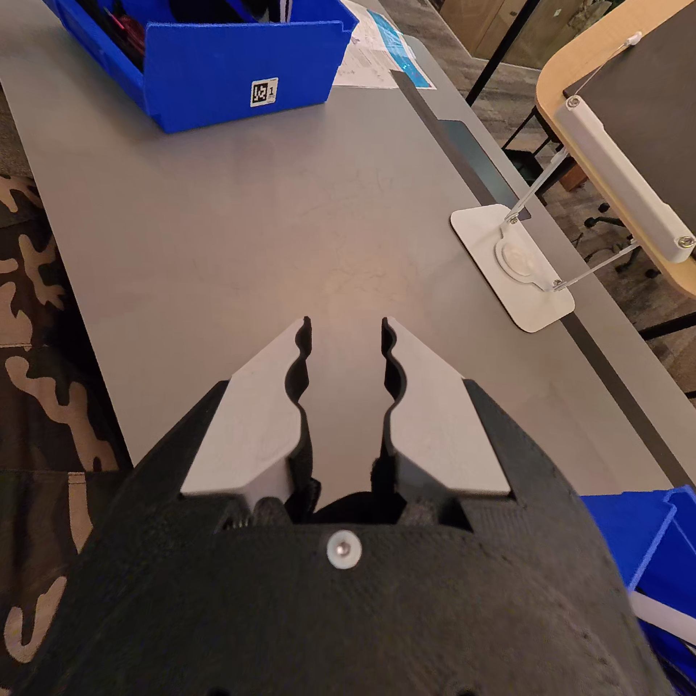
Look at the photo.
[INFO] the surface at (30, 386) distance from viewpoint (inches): 9.5
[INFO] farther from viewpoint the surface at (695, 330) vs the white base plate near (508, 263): surface at (695, 330)
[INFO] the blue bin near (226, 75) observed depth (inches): 12.7
